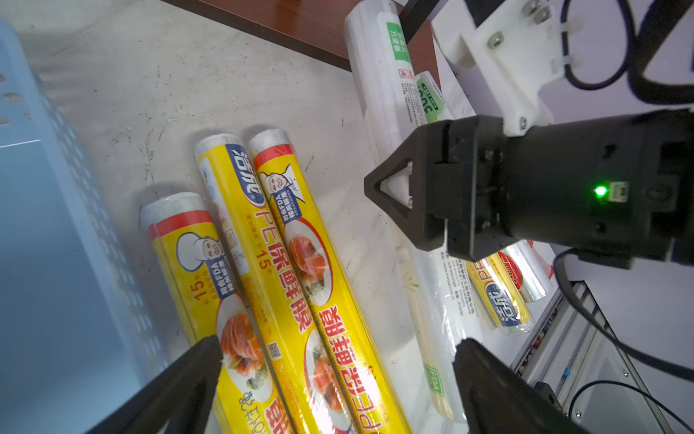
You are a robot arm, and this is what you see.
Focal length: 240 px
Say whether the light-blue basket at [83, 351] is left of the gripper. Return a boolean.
true
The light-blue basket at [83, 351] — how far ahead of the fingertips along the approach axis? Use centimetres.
4.0cm
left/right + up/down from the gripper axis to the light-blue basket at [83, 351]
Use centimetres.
left 16.7cm; down 5.7cm
